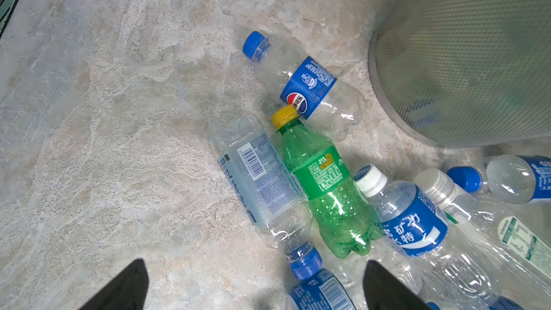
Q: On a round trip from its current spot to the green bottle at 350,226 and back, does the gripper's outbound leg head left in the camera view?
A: No
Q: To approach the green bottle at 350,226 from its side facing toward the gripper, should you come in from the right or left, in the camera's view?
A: Left
